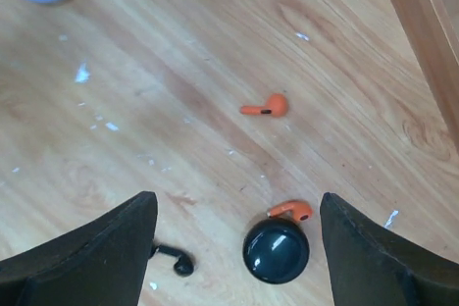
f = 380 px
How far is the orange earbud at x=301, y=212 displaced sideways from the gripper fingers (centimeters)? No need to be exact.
right: 4
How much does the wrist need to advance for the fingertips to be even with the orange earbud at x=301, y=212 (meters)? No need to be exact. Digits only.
0.07
